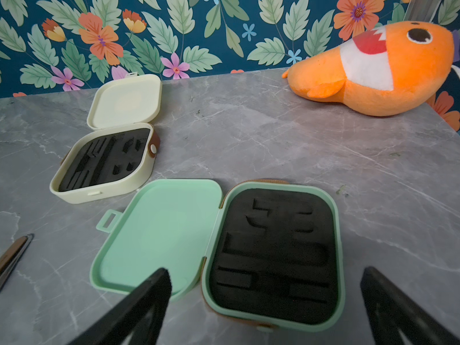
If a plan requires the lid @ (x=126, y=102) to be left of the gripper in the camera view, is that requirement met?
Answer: Yes.
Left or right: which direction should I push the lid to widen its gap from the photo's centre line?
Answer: Left.
